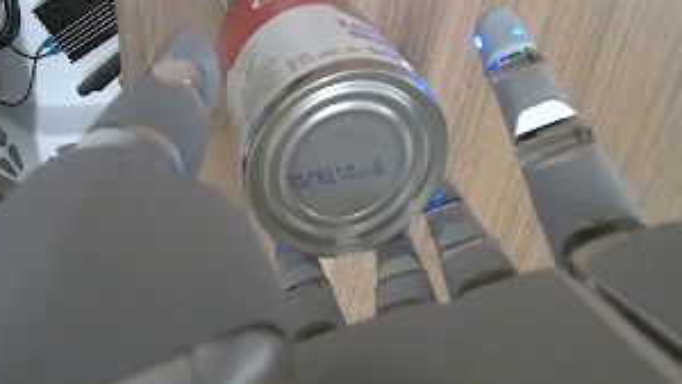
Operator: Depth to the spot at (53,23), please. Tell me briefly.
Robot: The camera is separated from the spot at (53,23) by 683 mm.
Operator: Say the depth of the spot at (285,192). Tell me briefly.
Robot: Relative to the camera, the spot at (285,192) sits at a depth of 155 mm.
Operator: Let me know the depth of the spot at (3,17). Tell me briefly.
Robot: The z-distance from the camera to the spot at (3,17) is 668 mm.
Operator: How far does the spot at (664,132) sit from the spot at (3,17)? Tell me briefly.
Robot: The distance from the spot at (3,17) to the spot at (664,132) is 792 mm.
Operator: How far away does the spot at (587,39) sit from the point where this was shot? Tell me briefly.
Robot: The camera is separated from the spot at (587,39) by 279 mm.
